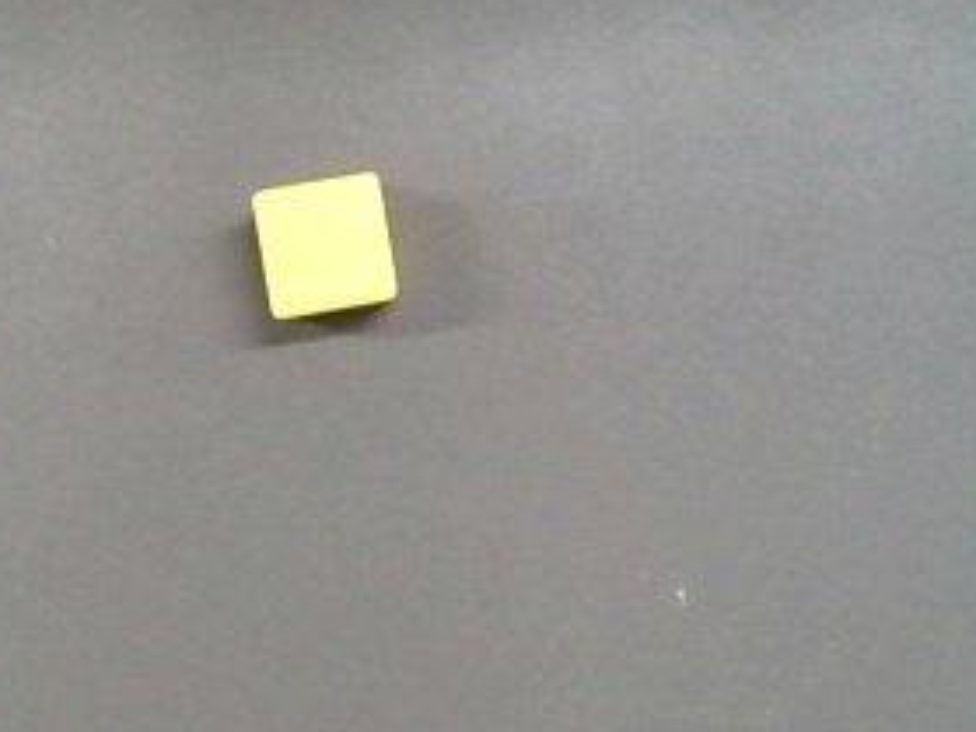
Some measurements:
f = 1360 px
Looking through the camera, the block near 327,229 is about 519 millimeters away.
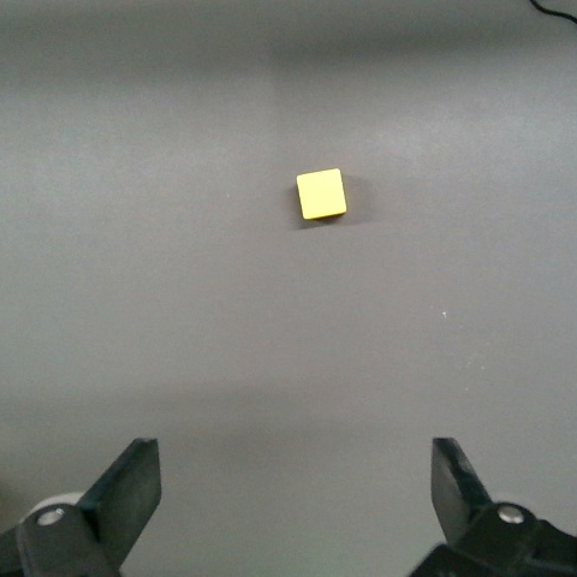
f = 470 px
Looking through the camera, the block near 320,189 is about 520 millimeters away.
